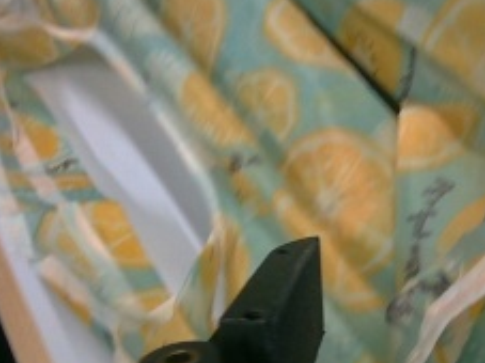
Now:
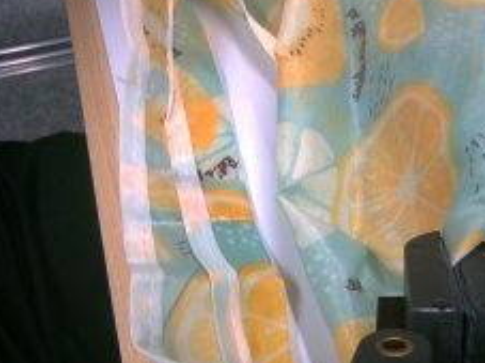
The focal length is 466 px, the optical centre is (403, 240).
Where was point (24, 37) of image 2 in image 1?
out of view
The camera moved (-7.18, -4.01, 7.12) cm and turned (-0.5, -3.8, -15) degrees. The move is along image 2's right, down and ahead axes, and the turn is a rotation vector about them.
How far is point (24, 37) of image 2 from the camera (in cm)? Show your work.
Match in image 1: out of view, so can't triangulate
Depth by eye ≈ 98.0 cm
